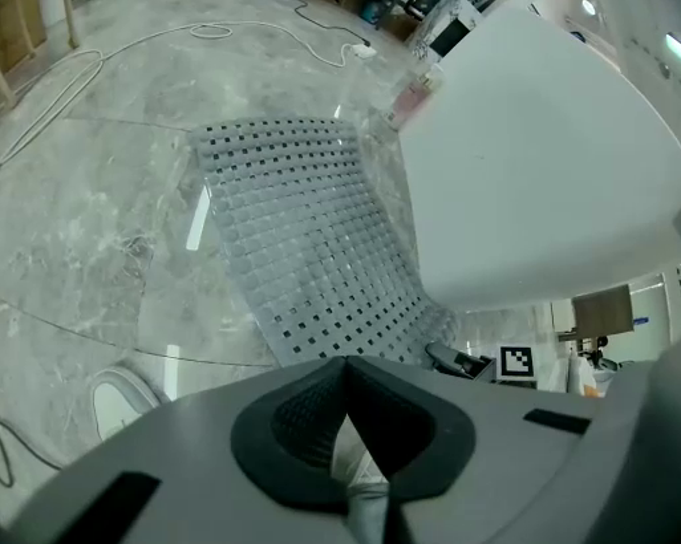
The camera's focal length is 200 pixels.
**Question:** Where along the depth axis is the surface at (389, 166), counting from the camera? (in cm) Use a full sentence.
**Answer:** The estimated depth of the surface at (389, 166) from the camera is 54.1 cm.

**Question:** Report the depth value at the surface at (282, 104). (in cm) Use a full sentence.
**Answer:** The surface at (282, 104) lies at roughly 41.4 cm from the camera.

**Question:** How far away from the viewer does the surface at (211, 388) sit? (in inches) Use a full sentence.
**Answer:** Looking through the camera, the surface at (211, 388) is about 9.7 in away.

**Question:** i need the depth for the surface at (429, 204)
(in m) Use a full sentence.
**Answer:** The camera is separated from the surface at (429, 204) by 0.485 m.

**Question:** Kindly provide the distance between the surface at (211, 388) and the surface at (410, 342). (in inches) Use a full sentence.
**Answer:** The surface at (410, 342) lies at a distance from the surface at (211, 388) of about 14.5 in.

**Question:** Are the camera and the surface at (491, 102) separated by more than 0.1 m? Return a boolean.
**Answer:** true

